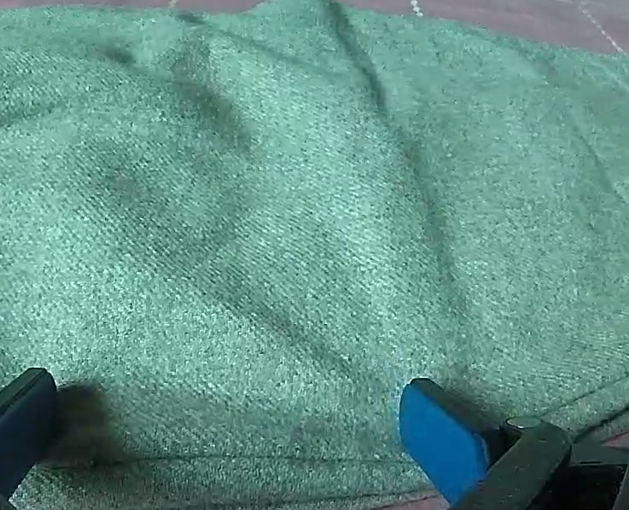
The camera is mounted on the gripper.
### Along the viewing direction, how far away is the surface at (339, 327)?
approximately 0.167 m

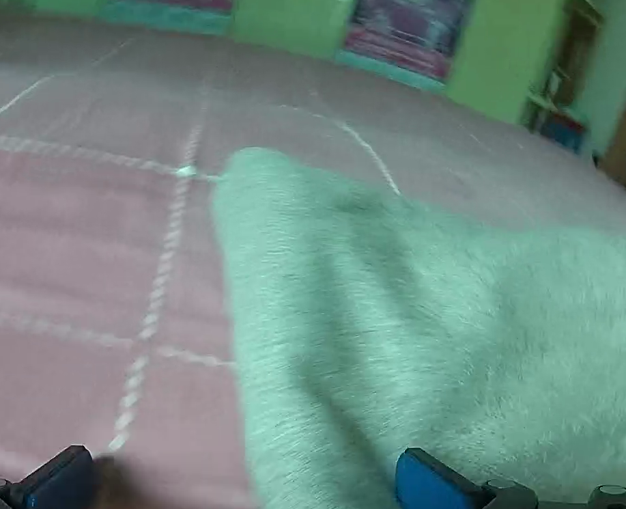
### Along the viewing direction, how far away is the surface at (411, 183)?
approximately 0.542 m

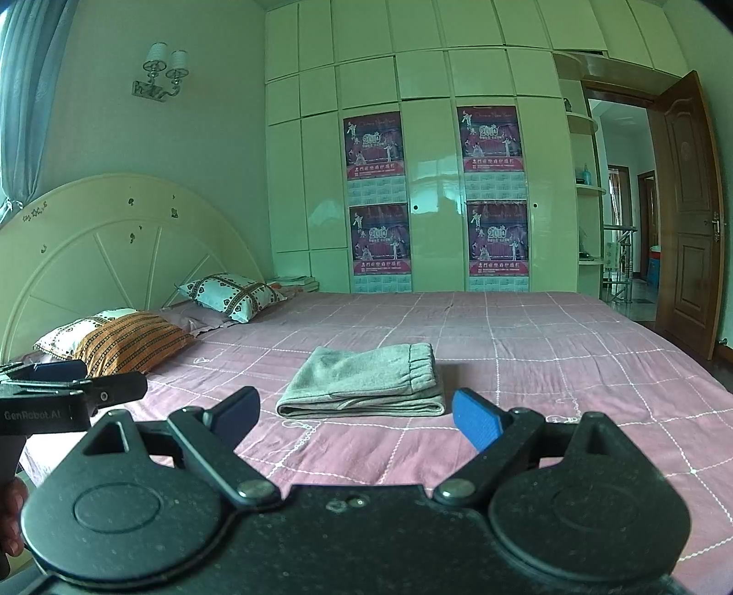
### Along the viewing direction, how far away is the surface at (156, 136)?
approximately 1.259 m

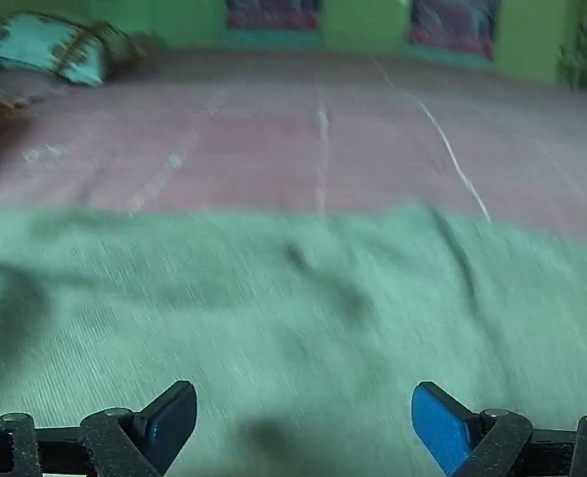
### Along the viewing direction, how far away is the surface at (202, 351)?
approximately 0.201 m

